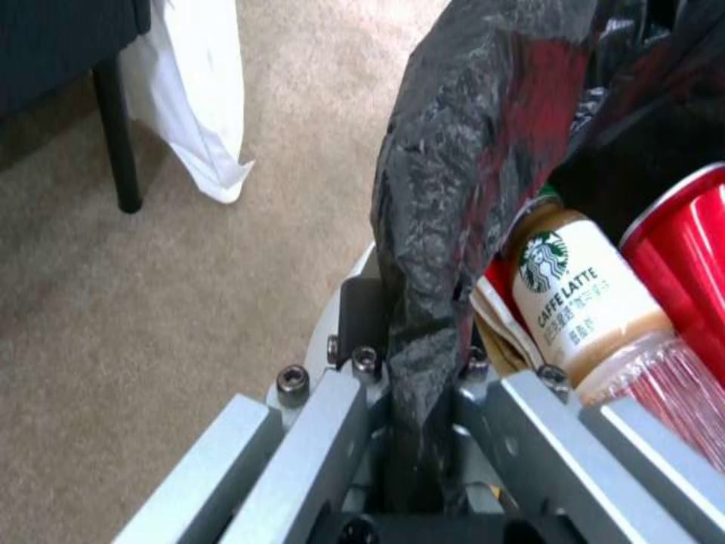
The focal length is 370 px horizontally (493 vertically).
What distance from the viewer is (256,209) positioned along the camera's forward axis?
514 millimetres

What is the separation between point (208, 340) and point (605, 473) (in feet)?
1.393

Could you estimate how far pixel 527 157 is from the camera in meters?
0.111

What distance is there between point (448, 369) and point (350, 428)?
27 mm

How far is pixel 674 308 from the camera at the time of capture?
153mm

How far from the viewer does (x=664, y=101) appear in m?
0.157

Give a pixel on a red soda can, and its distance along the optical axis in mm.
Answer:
[680, 249], 153 mm

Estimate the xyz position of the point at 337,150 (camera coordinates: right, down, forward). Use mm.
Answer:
(-38, -149, 613)

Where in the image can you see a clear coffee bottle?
(574, 304)

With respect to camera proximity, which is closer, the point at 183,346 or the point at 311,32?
the point at 183,346

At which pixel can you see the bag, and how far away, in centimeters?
[454, 227], 8.8 centimeters

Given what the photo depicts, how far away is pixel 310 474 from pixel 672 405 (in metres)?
0.147

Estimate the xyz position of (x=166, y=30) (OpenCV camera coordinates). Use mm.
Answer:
(-176, -163, 333)

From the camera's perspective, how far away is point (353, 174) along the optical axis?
60.5cm

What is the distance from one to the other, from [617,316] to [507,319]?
0.045 meters

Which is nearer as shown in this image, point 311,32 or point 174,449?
point 174,449

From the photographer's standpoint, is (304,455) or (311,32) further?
(311,32)

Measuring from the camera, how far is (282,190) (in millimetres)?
542

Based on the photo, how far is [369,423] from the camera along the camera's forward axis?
9.1cm

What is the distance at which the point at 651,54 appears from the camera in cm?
14.1
